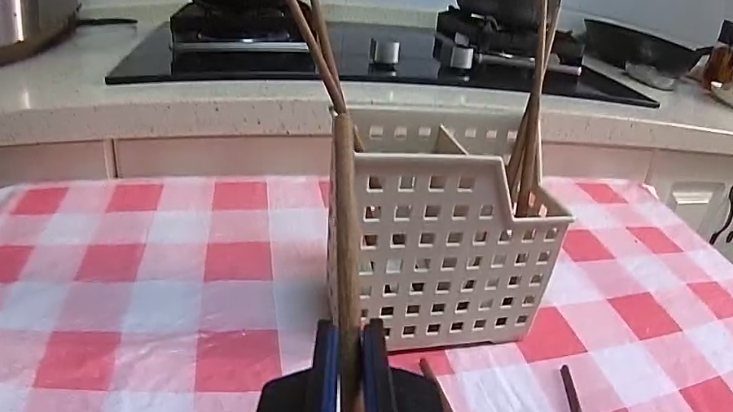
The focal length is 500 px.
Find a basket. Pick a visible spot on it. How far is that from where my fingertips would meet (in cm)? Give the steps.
Where the fingertips would meet: pixel (349, 344), depth ≈ 13.1 cm
Basket: pixel (449, 267), depth ≈ 30.0 cm
Forward = object depth - fingertip depth = 30.0 - 13.1 = 16.9 cm
Right of the fingertips ≈ 6.0 cm
Down from the fingertips ≈ -0.2 cm
Straight-line distance = sqrt(forward^2 + right^2 + down^2) = sqrt(16.9^2 + 6.0^2 + (-0.2)^2) = 17.9 cm
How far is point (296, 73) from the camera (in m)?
0.573
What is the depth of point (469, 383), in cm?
31.2
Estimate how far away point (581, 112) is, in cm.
58.1
